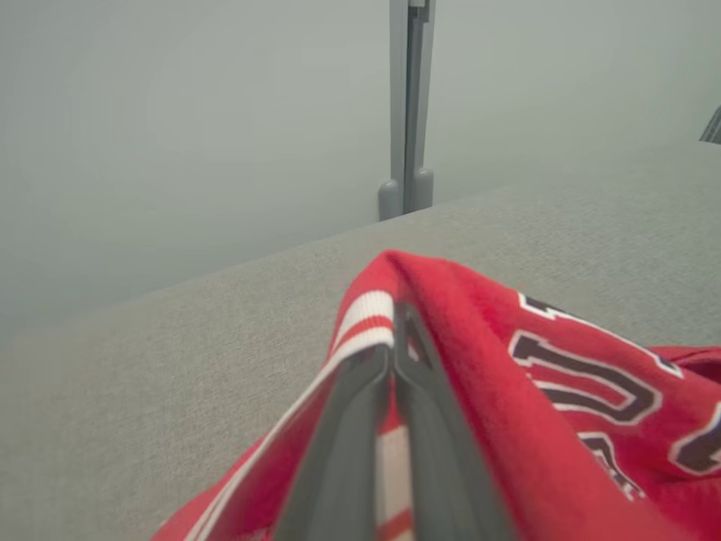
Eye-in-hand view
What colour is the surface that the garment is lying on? Grey
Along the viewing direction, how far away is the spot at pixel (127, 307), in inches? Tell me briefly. 12.2 in.
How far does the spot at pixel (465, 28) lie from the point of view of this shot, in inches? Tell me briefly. Roughly 21.7 in.
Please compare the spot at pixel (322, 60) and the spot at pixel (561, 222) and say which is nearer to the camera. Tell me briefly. The spot at pixel (561, 222).
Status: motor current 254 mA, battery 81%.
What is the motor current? 254 mA
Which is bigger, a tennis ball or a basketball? A basketball
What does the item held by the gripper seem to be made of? Fabric
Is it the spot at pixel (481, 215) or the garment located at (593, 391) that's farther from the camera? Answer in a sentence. The spot at pixel (481, 215) is more distant.
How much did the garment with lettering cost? Can't tell from the photo
